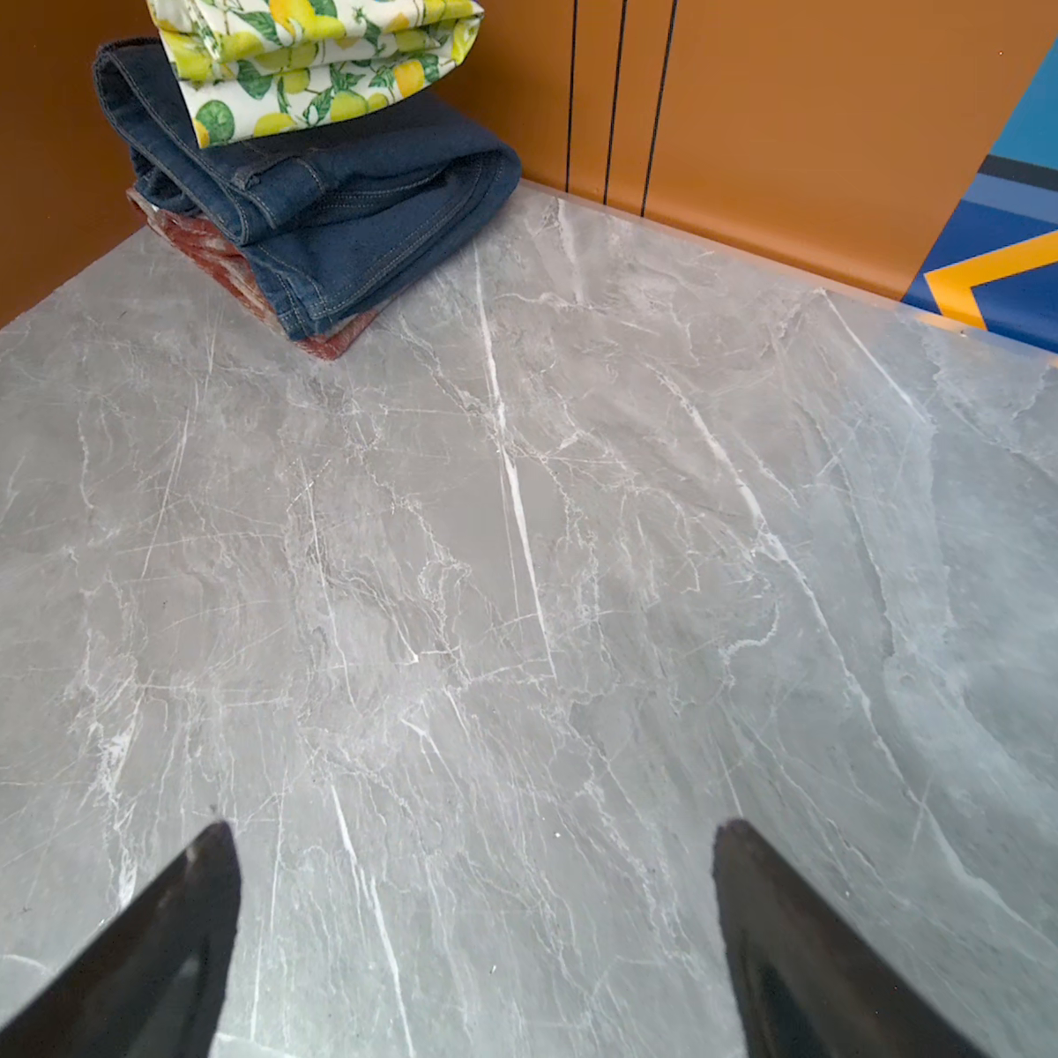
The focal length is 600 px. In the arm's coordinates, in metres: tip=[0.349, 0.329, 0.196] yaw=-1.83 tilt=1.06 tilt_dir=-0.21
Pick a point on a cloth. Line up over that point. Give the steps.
Cloth: at (275, 63)
Going straight down, the gripper lands at: (513, 902)
Gap right in the image ~ -0.103 m
Gap up in the image ~ 0.351 m
Image right, in the arm's axes = (cos(yaw), sin(yaw)) = (cos(-1.83), sin(-1.83)) = (-0.256, -0.967)
Image up, in the arm's axes = (-sin(yaw), cos(yaw)) = (0.967, -0.256)
Move = gap right * image right + gap up * image up = -0.103 * (-0.256, -0.967) + 0.351 * (0.967, -0.256) = (0.366, 0.010) m
New position = tip + move = (0.349, 0.329) + (0.366, 0.010) = (0.715, 0.339) m
Distance to move = sqrt(0.366**2 + 0.010**2) = 0.366 m
Lined up to begin with (within 0.02 m)? 0.366 >= 0.02, so no
